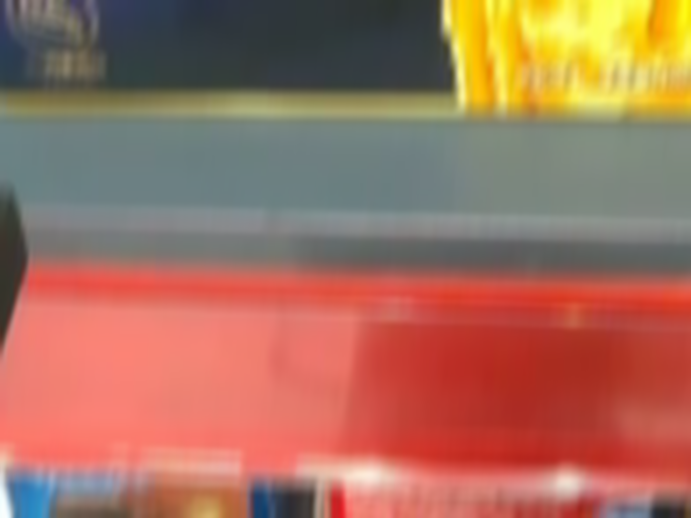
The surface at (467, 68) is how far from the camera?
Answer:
Roughly 8.2 inches.
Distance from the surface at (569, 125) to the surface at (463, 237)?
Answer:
Roughly 1.4 inches.
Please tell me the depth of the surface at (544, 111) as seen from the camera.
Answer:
Roughly 8.4 inches.
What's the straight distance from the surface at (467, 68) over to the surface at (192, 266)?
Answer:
Roughly 2.4 inches.
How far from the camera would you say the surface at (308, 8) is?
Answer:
Roughly 7.9 inches.
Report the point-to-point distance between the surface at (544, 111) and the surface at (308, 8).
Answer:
Roughly 1.9 inches.
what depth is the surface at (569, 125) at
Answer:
Roughly 8.4 inches.
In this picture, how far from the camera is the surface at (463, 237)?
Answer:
Roughly 7.7 inches.
